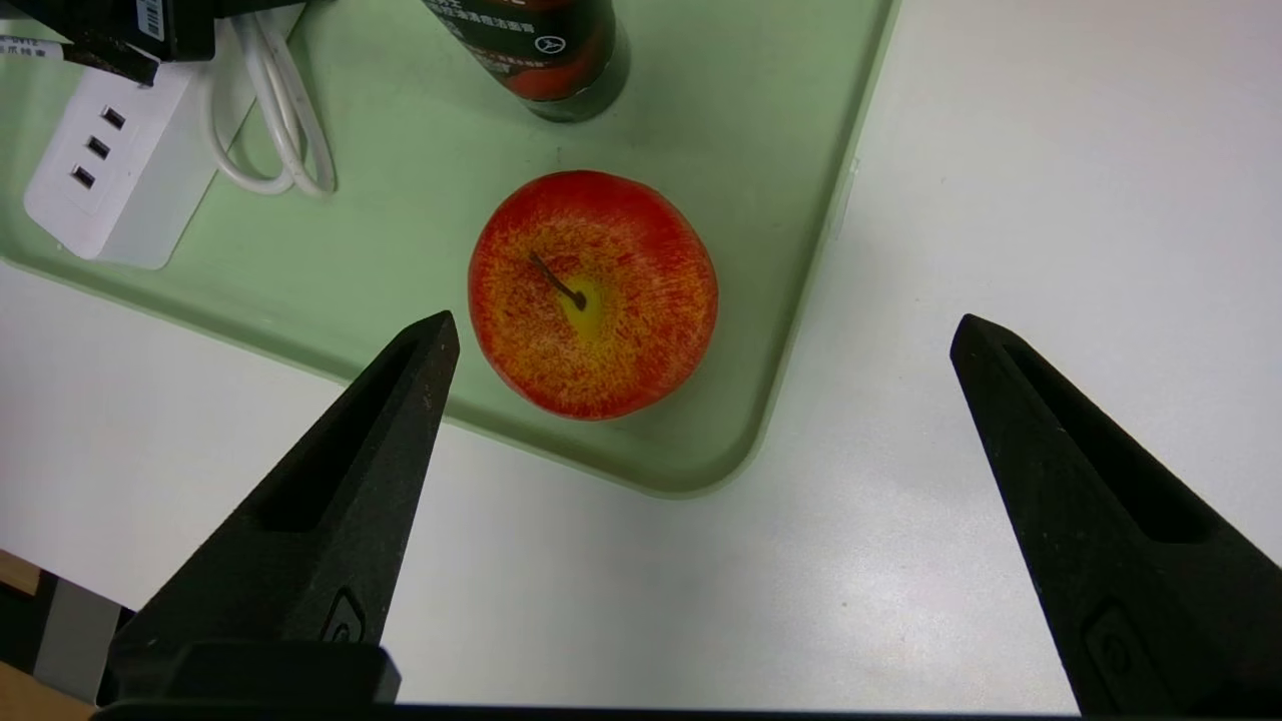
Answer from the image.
How many inches is the apple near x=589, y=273 from the camera along each axis? The axes are x right, y down, z forward; give signed x, y, z.
-0.6, -1.0, 7.4

